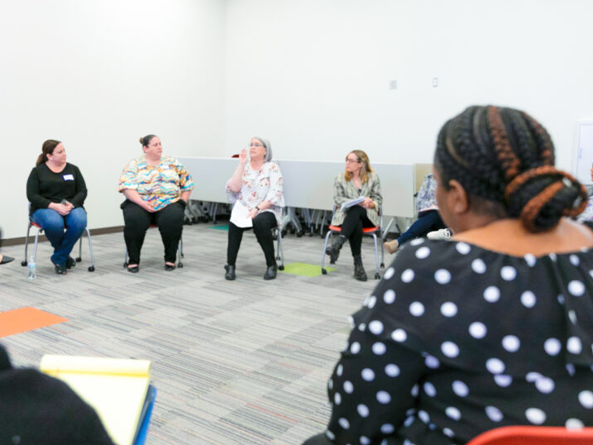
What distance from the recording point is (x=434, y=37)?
6.43 metres

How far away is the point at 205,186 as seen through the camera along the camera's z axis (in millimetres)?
6957

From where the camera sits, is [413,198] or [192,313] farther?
[413,198]

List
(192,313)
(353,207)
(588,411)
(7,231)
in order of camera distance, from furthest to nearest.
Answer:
1. (7,231)
2. (353,207)
3. (192,313)
4. (588,411)

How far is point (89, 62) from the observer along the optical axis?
616 cm

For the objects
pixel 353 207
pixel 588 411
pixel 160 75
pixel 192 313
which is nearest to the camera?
pixel 588 411

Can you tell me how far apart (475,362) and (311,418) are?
1.55 m

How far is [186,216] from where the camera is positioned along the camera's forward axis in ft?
24.3

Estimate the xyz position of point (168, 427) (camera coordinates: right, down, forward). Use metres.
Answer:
(-0.49, 0.78, 2.14)

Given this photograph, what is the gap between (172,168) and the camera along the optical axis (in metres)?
4.92

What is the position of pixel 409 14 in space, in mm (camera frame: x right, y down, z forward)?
(1302, -2402, 6552)

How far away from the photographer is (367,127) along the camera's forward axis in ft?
22.8

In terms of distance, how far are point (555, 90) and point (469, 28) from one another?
1128 millimetres

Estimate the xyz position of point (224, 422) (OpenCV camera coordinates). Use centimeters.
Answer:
(-28, 77, 219)

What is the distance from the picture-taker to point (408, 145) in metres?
6.69

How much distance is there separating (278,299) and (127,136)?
3690 millimetres

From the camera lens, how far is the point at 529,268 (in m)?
0.86

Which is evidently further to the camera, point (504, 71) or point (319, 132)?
point (319, 132)

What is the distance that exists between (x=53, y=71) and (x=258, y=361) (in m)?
4.46

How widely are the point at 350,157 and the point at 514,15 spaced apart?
2.68 metres

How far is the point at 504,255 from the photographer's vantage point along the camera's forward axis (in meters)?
0.88

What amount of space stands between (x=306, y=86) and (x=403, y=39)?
137 centimetres

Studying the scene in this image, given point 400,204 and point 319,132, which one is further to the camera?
point 319,132
